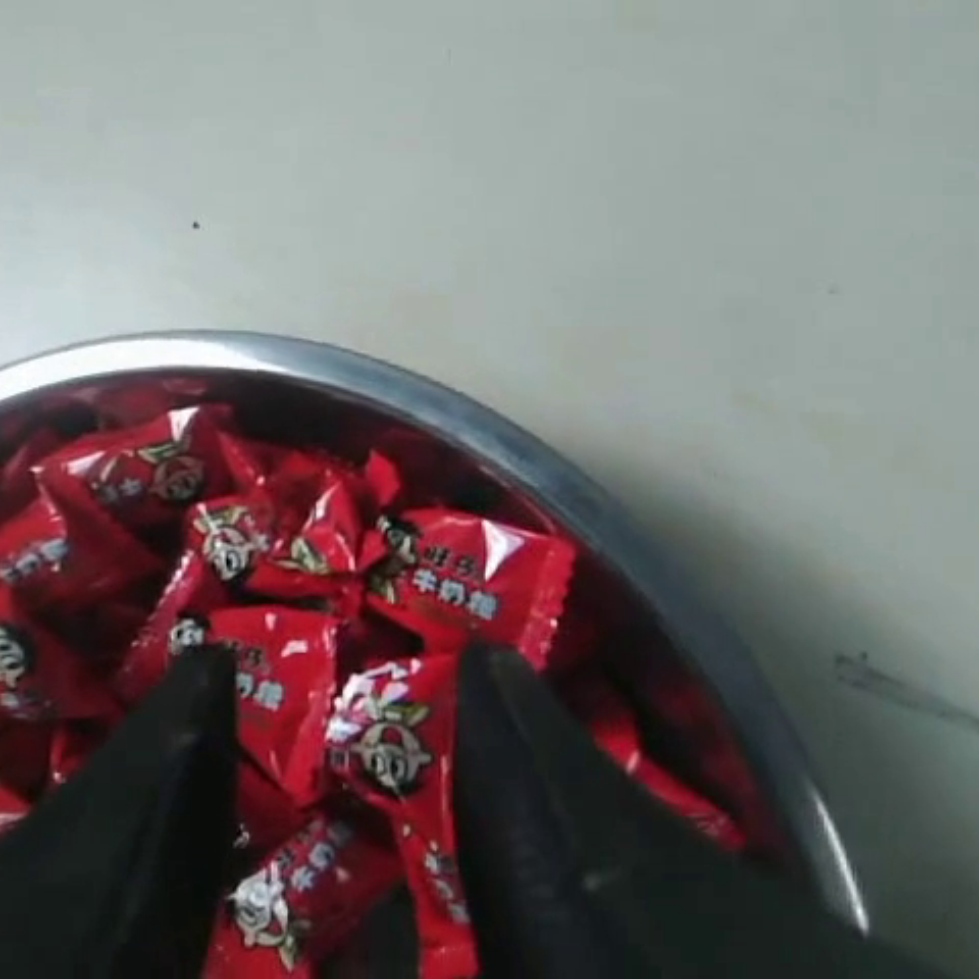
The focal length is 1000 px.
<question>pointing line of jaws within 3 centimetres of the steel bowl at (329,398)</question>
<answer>yes</answer>
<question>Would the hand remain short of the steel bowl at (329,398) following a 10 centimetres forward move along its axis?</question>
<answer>no</answer>
